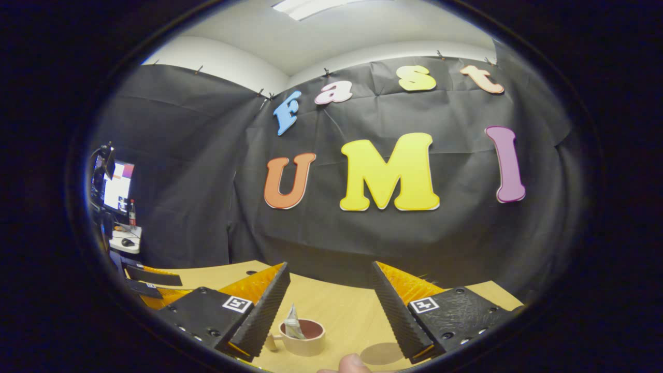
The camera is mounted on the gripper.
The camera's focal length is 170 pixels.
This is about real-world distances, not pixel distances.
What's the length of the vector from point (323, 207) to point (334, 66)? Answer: Around 133.6 centimetres, point to point.
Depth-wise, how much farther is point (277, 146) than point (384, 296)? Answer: My estimate is 85.3 centimetres.
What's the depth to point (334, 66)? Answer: 103.1 centimetres, roughly.
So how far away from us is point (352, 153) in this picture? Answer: 66.9 centimetres or so.
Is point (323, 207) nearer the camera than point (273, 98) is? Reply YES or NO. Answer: YES
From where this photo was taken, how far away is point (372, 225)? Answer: Roughly 56.0 centimetres from the viewpoint.
